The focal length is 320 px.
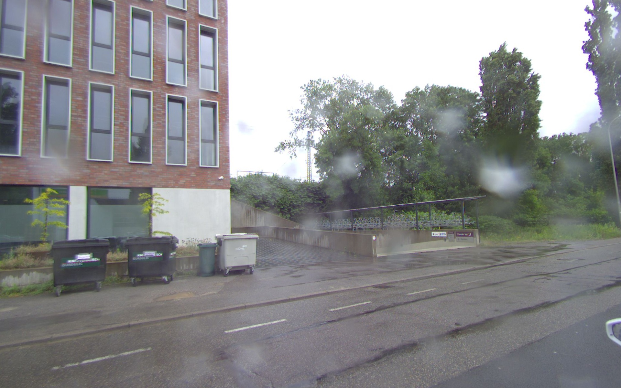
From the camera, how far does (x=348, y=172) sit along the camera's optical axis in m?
37.1

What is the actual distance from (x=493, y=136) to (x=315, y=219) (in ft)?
96.5

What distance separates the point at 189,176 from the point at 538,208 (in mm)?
63665

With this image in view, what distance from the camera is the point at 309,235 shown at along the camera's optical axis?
20.6m

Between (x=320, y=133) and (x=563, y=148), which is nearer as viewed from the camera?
(x=320, y=133)

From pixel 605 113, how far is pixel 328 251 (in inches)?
1515

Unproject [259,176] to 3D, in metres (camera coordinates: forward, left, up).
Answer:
(42.76, 7.20, 2.56)

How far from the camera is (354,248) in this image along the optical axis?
647 inches

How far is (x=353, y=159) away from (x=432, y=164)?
492 inches

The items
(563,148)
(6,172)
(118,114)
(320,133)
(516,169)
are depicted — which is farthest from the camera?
(563,148)

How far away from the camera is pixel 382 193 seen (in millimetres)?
44296

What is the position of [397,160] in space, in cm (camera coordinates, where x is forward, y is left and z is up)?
(4485, -1199, 481)

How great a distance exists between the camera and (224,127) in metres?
14.7

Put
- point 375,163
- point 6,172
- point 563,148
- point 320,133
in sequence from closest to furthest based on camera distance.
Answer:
point 6,172, point 375,163, point 320,133, point 563,148

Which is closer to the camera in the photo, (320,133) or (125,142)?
(125,142)

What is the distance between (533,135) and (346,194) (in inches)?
1160

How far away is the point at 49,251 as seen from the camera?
786 centimetres

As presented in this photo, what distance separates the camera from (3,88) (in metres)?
12.8

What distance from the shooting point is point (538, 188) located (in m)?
58.9

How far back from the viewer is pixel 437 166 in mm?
45461

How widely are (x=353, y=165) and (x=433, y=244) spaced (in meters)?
17.6

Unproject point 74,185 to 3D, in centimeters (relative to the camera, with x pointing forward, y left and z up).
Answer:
(1174, 878, 39)

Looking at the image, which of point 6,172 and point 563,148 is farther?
point 563,148
